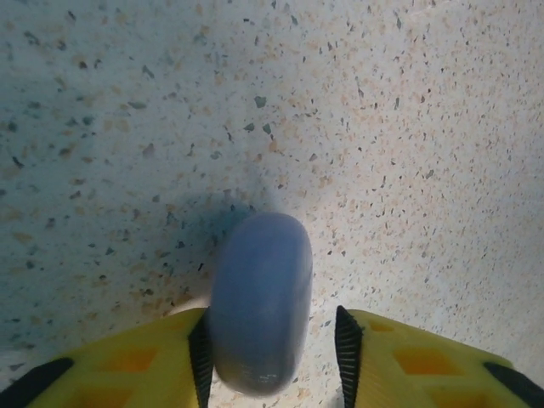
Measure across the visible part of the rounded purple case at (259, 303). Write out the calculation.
Actual span ≈ 4.8 cm
Endpoints: (245, 393), (274, 212)
Span in the image = √((274 − 245)² + (393 − 212)²) = 183 px
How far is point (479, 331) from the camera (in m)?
0.249
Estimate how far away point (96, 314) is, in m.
0.087
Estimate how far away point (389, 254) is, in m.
0.161
